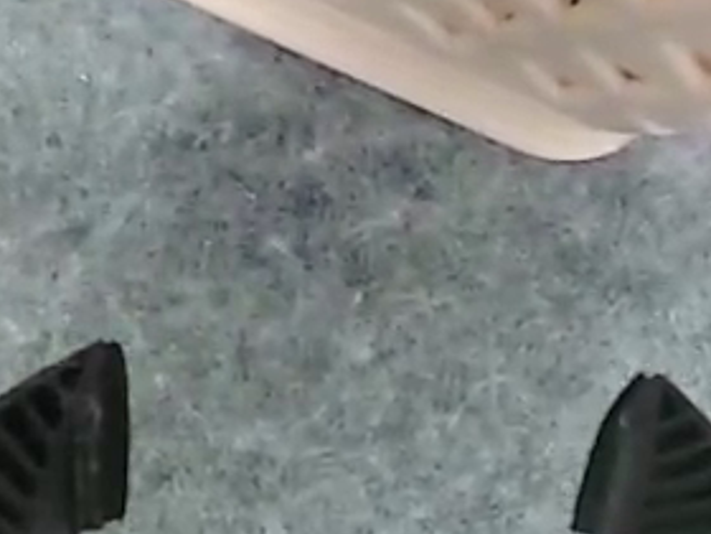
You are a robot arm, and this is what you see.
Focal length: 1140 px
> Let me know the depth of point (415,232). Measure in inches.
6.6 inches
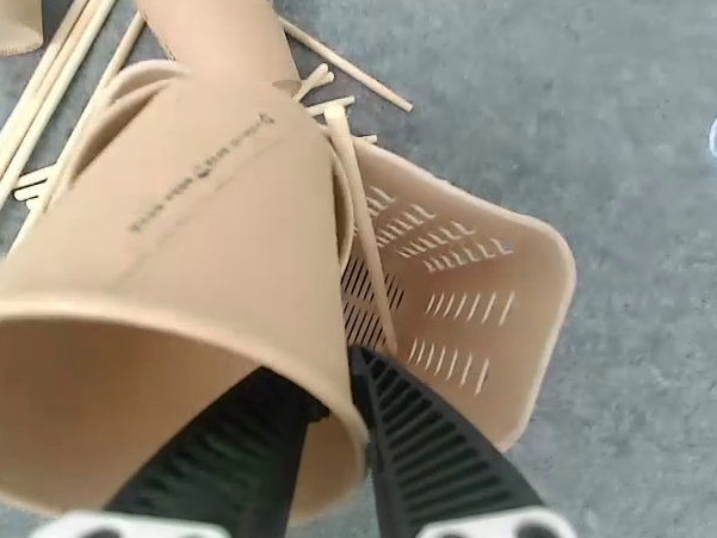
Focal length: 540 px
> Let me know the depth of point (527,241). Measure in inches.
7.4 inches
